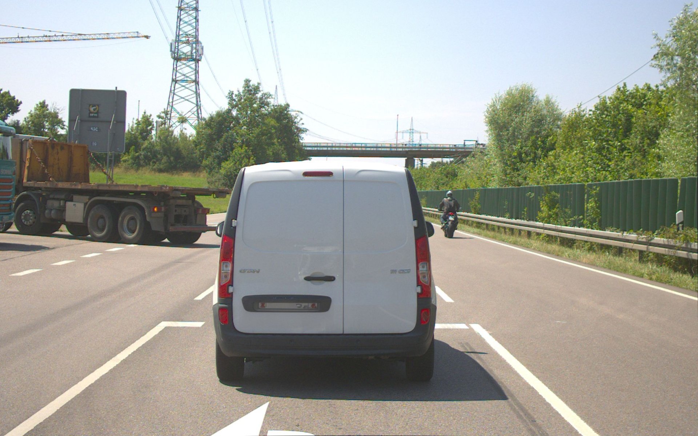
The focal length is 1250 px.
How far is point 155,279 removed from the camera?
2139 cm

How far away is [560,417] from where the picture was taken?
8614 mm

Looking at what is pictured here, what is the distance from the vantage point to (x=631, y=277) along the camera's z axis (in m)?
23.5

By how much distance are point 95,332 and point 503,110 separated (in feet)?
176

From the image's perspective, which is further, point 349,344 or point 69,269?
point 69,269

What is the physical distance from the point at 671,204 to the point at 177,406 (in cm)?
1879

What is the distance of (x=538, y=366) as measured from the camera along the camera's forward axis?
1113cm

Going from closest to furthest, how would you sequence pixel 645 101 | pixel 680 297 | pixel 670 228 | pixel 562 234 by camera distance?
pixel 680 297, pixel 670 228, pixel 562 234, pixel 645 101

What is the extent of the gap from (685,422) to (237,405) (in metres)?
3.12

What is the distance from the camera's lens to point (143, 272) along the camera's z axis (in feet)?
76.1

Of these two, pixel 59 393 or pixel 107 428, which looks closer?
pixel 107 428

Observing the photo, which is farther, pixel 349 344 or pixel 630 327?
pixel 630 327

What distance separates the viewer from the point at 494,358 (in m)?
11.8

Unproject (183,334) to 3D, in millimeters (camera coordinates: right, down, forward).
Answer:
(-1765, 1297, 13425)

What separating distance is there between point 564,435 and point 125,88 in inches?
1742

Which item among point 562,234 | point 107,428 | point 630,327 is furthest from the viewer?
point 562,234

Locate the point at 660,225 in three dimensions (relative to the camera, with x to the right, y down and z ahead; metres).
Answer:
(6.83, 0.25, 27.17)

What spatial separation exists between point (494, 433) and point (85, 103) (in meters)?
44.4

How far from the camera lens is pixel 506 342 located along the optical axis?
1298 cm

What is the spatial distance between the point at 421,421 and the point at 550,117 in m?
57.6

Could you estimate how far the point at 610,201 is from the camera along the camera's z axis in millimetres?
31964

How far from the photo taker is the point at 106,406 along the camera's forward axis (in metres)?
8.96

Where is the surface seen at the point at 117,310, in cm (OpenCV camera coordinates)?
(-297, 125, 1613)
